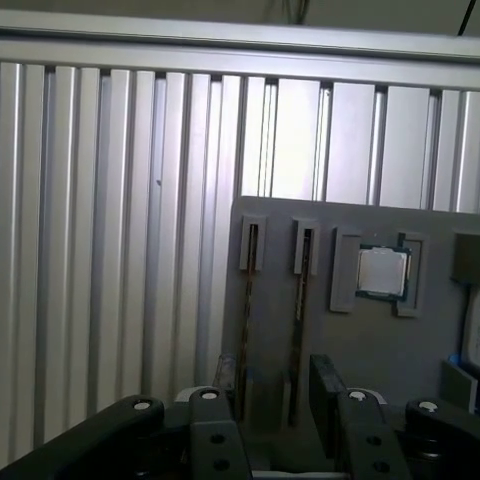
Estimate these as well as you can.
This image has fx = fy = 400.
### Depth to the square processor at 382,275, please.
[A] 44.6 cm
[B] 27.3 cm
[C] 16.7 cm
[B]

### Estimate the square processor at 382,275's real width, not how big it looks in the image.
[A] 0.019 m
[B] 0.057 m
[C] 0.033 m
[C]

